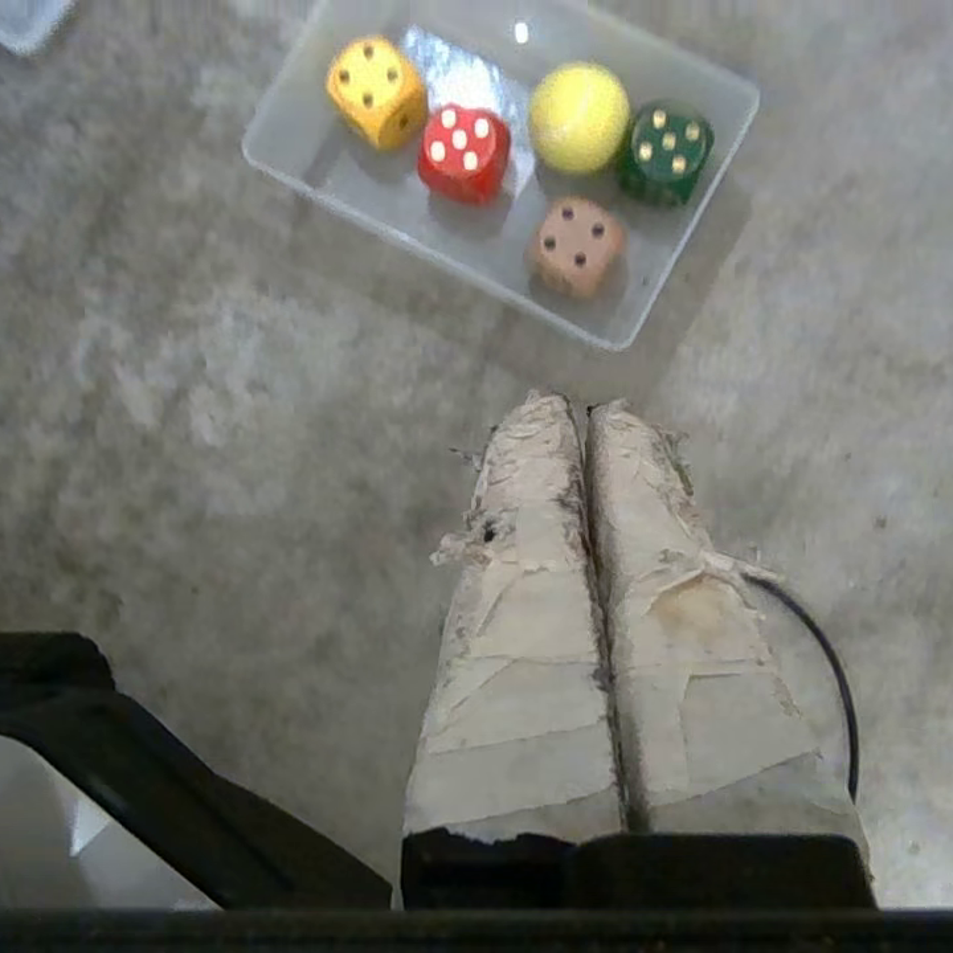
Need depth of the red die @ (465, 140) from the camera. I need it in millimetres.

The camera is 522 millimetres from the red die @ (465, 140).

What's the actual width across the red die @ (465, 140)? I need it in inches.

I'd say 2.1 inches.

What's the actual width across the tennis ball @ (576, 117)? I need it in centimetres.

About 6.1 centimetres across.

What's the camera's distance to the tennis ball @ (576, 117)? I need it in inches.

It's roughly 20.2 inches from the lens.

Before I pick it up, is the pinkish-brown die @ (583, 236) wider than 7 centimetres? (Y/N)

N

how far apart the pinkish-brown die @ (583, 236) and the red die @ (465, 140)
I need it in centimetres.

Looks like 9.3 centimetres.

